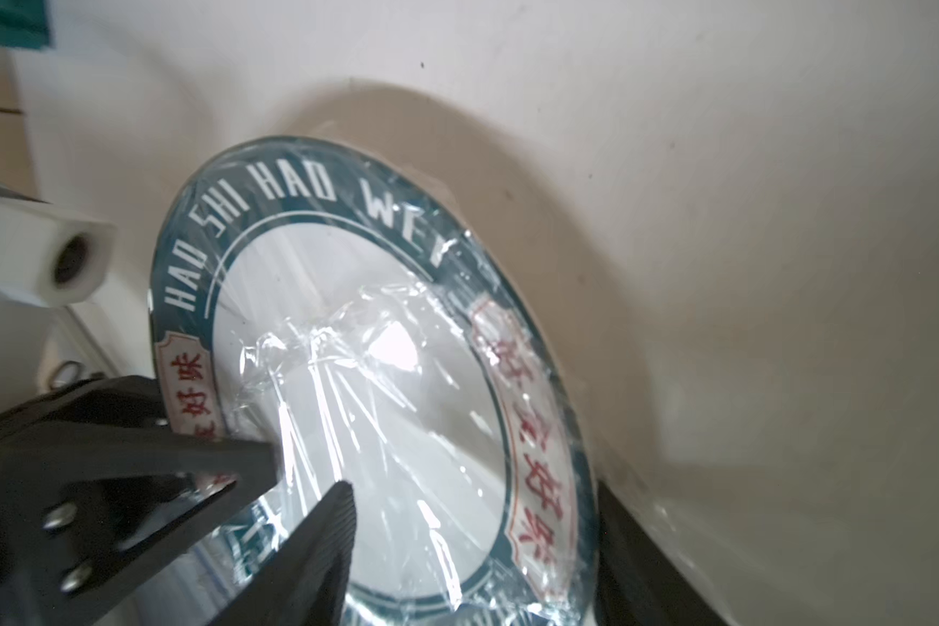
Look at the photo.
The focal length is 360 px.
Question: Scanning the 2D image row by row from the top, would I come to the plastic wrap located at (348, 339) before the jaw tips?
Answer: Yes.

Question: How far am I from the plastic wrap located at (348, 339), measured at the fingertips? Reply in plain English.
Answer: The Euclidean distance from the gripper fingertips to the plastic wrap is 5.9 centimeters.

